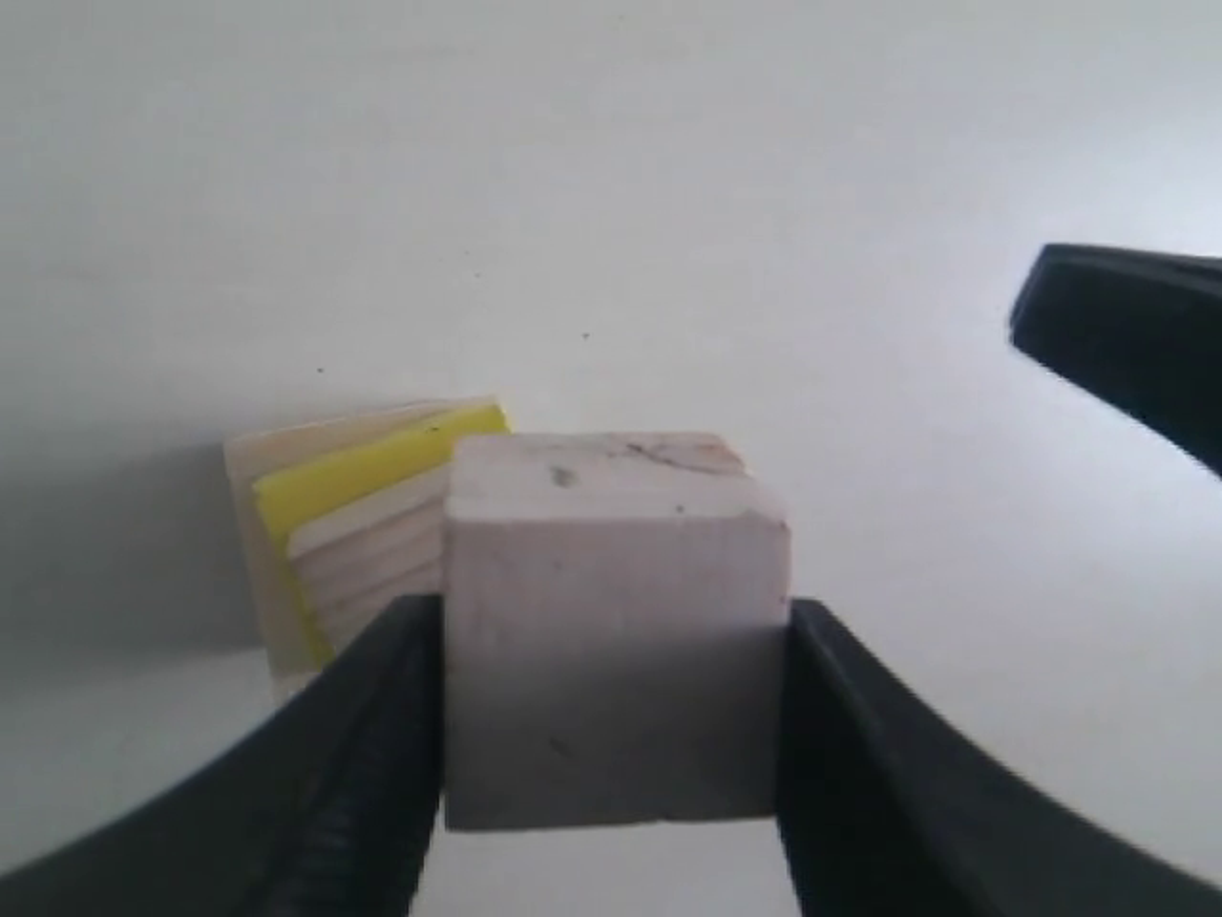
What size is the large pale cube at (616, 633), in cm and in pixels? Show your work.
Real span ≈ 5.0 cm
Opposite edges: (616, 434), (616, 822)
Span in pixels = 822 − 434 = 388 px
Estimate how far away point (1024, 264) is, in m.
0.443
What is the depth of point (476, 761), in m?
0.105
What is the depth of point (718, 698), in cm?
10.7
